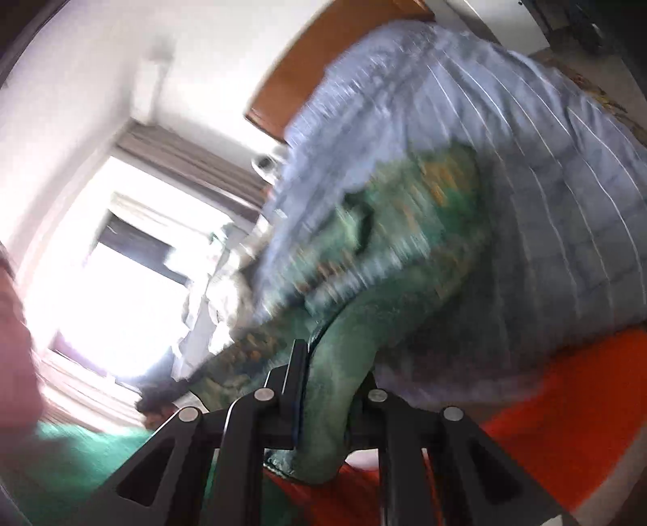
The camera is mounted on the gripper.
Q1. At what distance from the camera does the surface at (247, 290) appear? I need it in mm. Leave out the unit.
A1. 969

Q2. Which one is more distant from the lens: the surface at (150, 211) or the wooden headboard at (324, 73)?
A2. surface at (150, 211)

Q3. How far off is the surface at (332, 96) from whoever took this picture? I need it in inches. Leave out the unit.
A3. 51.5

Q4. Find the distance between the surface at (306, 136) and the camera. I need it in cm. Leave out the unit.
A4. 156.3

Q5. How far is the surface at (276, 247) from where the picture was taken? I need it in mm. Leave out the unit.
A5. 908

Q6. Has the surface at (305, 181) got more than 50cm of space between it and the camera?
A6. yes

